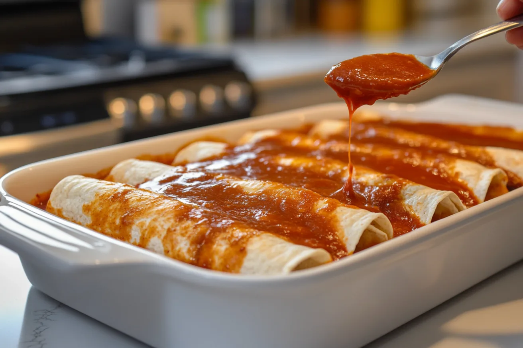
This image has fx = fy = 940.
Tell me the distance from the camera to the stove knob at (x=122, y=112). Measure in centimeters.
126.4

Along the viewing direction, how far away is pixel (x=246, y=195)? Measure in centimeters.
75.8

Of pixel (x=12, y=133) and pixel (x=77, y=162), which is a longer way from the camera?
pixel (x=12, y=133)

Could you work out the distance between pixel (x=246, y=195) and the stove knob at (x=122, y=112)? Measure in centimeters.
54.5

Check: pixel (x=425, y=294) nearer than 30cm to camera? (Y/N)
N

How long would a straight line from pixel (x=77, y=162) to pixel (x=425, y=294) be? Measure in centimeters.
34.4

